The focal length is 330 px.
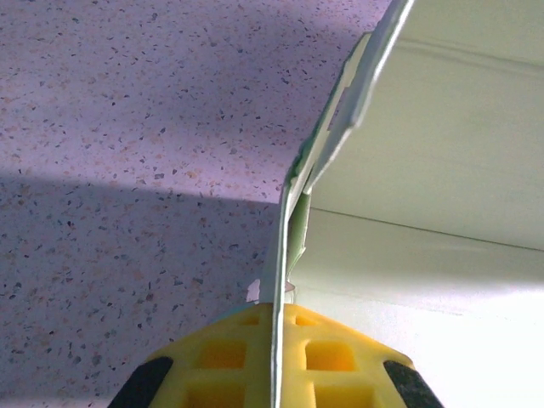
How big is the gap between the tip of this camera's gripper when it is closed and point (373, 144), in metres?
0.067

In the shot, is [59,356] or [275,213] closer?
[59,356]

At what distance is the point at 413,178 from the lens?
127 mm

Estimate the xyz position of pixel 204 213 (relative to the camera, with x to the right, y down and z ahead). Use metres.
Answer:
(-0.032, 0.005, 0.159)

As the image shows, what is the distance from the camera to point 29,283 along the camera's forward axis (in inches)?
5.30

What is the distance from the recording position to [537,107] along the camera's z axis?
9.0 cm

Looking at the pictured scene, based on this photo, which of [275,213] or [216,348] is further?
[275,213]

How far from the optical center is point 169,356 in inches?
2.50

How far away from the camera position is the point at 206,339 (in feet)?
0.230

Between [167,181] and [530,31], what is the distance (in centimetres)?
14.5

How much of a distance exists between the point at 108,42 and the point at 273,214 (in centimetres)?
14.8

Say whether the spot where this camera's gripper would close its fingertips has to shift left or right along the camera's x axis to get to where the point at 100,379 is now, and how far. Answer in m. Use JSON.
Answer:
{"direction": "left", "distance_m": 0.066}

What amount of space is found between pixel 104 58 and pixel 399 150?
6.94 inches

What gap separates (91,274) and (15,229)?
4.0 centimetres

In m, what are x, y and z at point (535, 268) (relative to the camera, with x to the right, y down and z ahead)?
(0.134, 0.033, 0.166)

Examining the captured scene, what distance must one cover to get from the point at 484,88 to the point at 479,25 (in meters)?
0.019

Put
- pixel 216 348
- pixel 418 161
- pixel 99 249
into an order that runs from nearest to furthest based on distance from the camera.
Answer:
pixel 216 348 → pixel 418 161 → pixel 99 249

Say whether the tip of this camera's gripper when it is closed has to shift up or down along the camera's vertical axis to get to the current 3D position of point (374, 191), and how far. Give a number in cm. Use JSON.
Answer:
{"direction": "up", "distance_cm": 3.9}

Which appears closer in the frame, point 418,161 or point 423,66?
point 423,66

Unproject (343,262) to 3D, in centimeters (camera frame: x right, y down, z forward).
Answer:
(3.4, 2.8, 15.6)

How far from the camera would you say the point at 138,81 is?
18.9cm

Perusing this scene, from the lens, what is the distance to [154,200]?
15.8 centimetres

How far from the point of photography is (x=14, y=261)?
13.8cm

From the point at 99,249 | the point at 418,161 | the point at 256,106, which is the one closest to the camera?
the point at 418,161

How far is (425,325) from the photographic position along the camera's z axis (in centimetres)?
14.9

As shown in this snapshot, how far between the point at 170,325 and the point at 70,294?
43 mm

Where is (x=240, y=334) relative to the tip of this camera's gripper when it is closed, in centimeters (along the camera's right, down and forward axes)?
(-0.8, -0.5, -2.1)
